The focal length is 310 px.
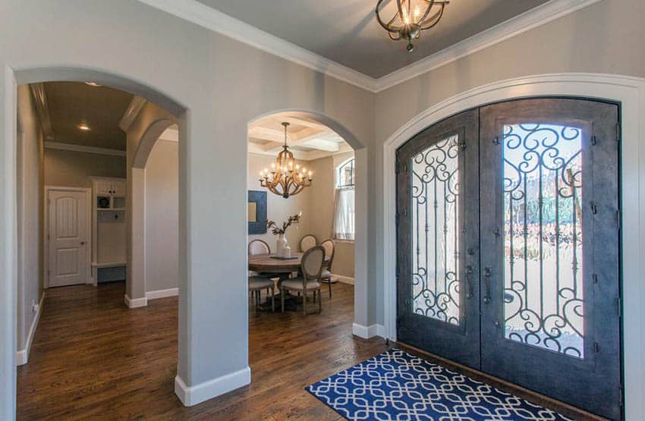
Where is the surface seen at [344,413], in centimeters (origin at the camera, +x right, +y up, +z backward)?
(16, -149, -230)

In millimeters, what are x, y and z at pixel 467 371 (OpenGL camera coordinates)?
(1343, -1487, -2898)

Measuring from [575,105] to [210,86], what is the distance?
2.86 meters

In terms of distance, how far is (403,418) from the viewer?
7.34ft

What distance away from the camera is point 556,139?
2.46 meters

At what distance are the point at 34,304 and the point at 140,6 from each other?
13.4ft

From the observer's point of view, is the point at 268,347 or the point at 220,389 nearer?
the point at 220,389

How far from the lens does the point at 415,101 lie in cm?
345

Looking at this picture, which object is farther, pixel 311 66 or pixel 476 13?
pixel 311 66

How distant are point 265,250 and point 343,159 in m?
2.69

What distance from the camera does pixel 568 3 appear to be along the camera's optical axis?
238 centimetres

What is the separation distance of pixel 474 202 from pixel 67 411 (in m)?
3.70

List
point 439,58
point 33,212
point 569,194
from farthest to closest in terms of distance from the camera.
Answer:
point 33,212 > point 439,58 > point 569,194

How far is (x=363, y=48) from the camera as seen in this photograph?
10.1 ft

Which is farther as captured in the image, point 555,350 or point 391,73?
point 391,73

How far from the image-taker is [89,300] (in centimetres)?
555

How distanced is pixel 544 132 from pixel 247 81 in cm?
252

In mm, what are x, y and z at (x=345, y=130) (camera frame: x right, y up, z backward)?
(265, 920, -3586)

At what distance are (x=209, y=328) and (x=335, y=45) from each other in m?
2.79

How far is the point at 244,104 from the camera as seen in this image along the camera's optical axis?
109 inches

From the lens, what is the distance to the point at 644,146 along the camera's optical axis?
6.82ft

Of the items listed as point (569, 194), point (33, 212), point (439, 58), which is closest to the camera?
point (569, 194)

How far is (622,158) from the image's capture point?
2.17m
